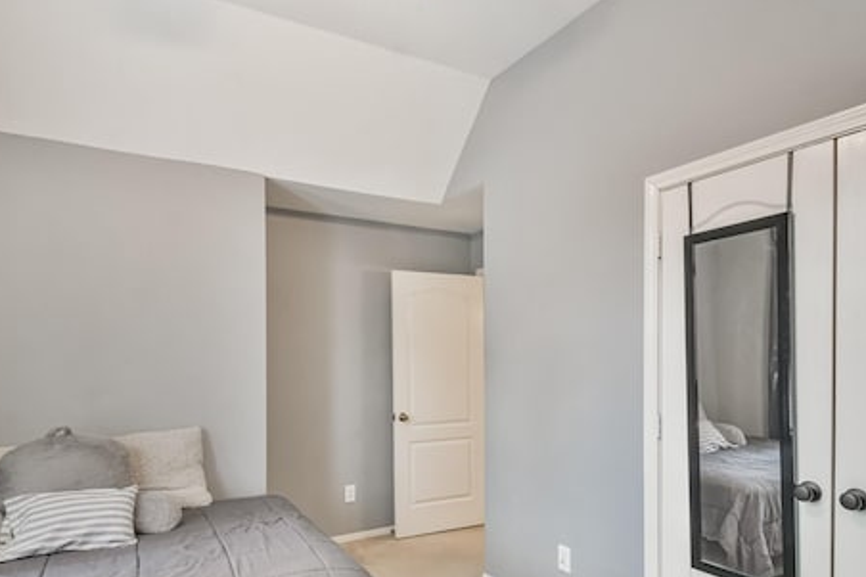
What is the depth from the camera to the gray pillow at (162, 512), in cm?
227.3
